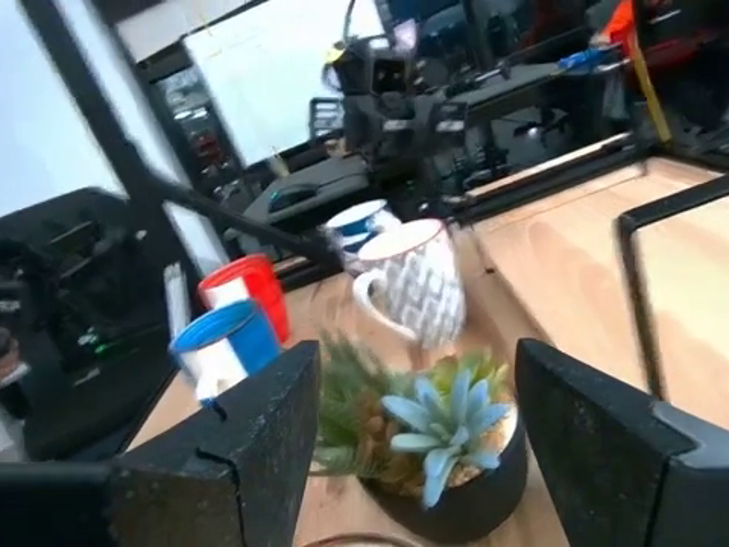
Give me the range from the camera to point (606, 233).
44.4 centimeters.
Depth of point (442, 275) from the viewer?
44.4 centimeters.
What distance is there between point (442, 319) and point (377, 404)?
22.1 centimeters.
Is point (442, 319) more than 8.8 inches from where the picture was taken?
Yes.
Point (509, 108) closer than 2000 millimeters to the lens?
Yes.
